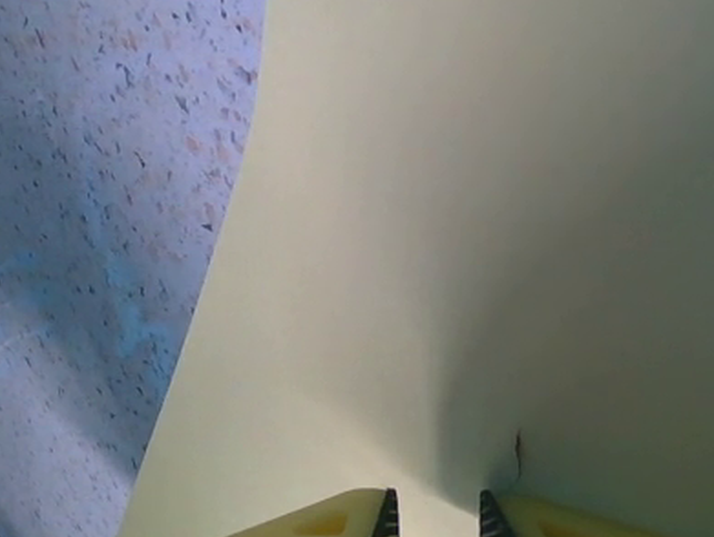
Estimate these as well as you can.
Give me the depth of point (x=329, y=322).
Somewhere near 10.4 centimetres.
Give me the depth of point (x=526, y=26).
Somewhere near 6.3 centimetres.
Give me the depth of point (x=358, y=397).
Somewhere near 10.5 centimetres.
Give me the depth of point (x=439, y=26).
Somewhere near 7.1 centimetres.
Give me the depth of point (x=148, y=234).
Somewhere near 14.3 centimetres.
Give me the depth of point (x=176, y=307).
Somewhere near 14.5 centimetres.
